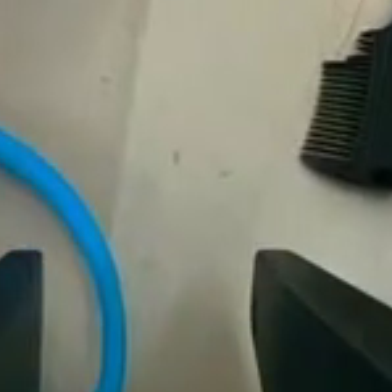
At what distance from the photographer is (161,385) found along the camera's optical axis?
122 millimetres

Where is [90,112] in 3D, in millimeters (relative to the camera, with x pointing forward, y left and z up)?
(128, 16, 13)

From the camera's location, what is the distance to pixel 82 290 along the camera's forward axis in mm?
123

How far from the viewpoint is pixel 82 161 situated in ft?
0.41

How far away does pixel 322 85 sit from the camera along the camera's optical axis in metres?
0.13

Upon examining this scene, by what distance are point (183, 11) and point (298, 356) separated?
0.06 meters

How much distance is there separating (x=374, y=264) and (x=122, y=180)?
0.127ft

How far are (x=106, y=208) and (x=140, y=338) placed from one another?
19 millimetres

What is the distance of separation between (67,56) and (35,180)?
2.1 centimetres

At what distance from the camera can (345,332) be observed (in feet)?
0.27

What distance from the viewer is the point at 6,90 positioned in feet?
0.41

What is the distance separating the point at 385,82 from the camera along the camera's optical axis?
0.13 m

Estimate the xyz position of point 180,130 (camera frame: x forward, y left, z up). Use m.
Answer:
(0.129, 0.003, 0.010)

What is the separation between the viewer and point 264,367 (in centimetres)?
10.4

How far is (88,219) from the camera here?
0.12 m

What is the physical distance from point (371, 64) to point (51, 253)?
55 mm

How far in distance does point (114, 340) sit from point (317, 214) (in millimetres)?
36

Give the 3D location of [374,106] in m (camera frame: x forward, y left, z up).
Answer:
(0.129, -0.026, 0.013)
